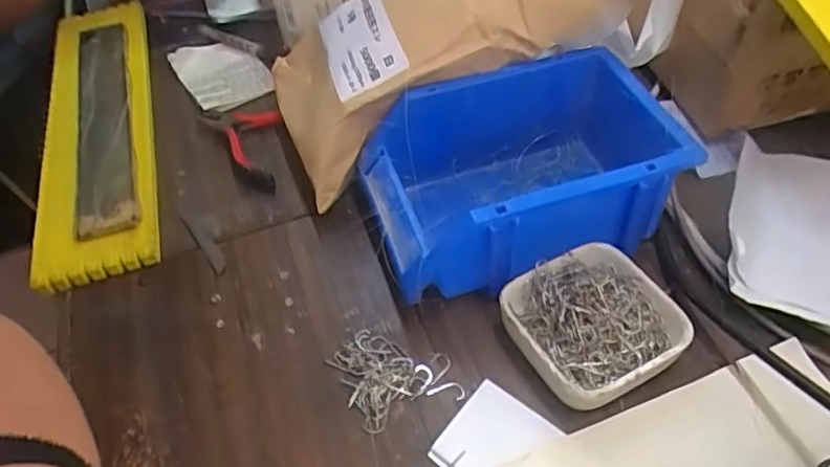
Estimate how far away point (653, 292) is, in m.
0.340
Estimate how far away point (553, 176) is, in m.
0.366
